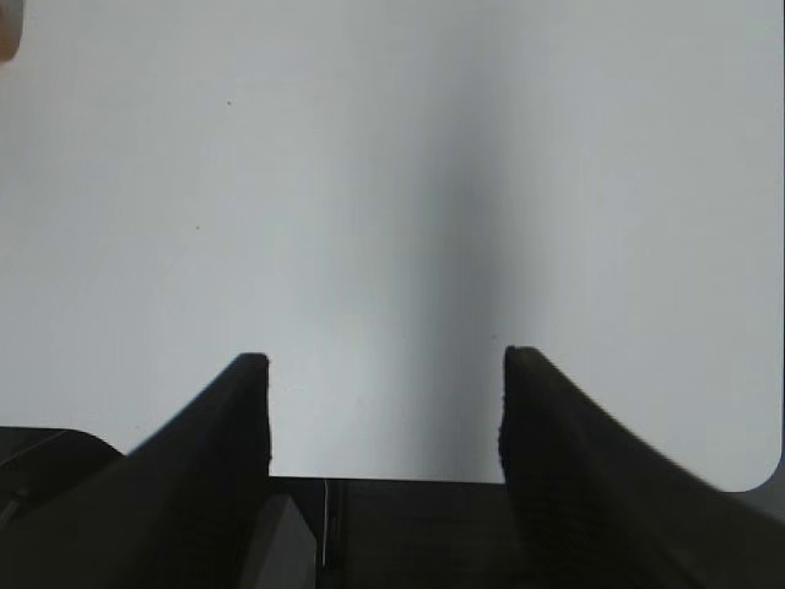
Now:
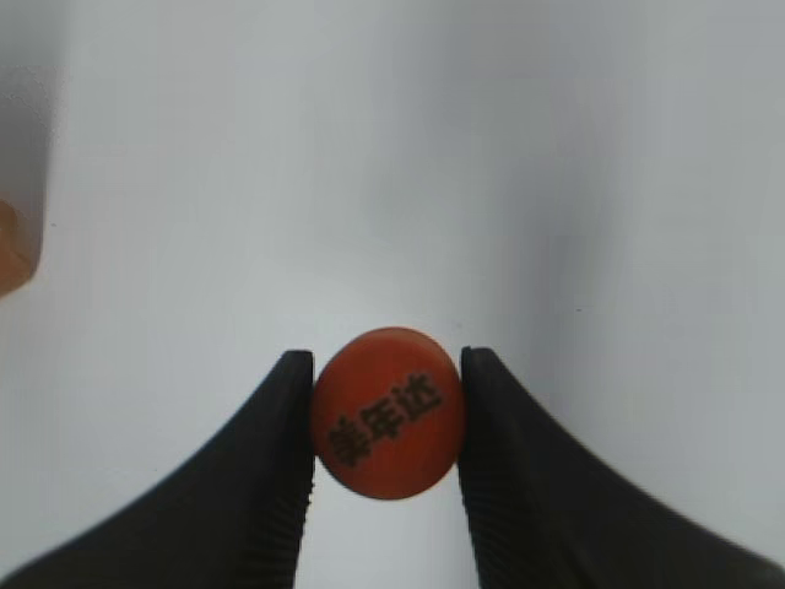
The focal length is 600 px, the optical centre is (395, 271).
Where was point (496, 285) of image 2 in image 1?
[372, 40]
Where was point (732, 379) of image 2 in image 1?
[547, 100]
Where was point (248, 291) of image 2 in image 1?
[187, 52]
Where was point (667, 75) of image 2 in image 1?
out of view
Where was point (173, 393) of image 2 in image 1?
[132, 131]
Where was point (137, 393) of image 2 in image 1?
[104, 132]
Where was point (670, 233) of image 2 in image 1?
out of view
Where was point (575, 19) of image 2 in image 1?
out of view
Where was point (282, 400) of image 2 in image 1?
on the gripper
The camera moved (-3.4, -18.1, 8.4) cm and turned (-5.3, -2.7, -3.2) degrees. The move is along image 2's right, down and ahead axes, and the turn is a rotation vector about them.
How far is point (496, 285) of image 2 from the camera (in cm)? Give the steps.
Match in image 1: (372, 40)
Lens distortion: small
Without the rotation = (372, 40) rotated by (5.3, 2.7, 3.2) degrees = (415, -26)
Disparity in y = -26 − 285 = -311 px
Pixels from centre = -26 − 271 = -297 px
Depth = (focal length × move down − pixels from centre × move ahead) ÷ disparity = (600 × (-18.1) − (-297) × 8.4) ÷ (-311) = (-10860 − (-2494.8)) ÷ (-311) = -8365.2 ÷ (-311) = 26.9 cm
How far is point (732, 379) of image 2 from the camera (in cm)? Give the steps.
Match in image 1: (547, 100)
Lens distortion: small
Without the rotation = (547, 100) rotated by (5.3, 2.7, 3.2) degrees = (594, 45)
Disparity in y = 45 − 379 = -334 px
Pixels from centre = 45 − 271 = -226 px
Depth = (focal length × move down − pixels from centre × move ahead) ÷ disparity = (600 × (-18.1) − (-226) × 8.4) ÷ (-334) = (-10860 − (-1898.4)) ÷ (-334) = -8961.6 ÷ (-334) = 26.8 cm
